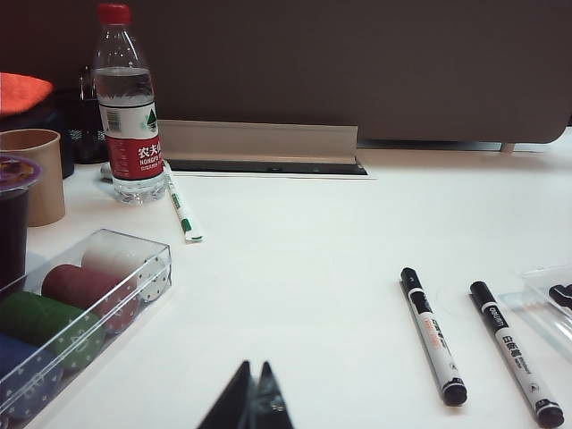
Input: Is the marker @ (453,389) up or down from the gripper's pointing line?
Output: down
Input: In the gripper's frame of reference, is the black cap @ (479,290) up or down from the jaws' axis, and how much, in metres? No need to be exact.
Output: down 0.16 metres
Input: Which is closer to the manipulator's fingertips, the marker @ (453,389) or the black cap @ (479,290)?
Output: the marker
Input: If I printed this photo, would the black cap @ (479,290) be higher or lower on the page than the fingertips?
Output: higher
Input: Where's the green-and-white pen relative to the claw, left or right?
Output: left
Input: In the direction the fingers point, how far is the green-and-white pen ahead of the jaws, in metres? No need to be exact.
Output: about 0.32 metres
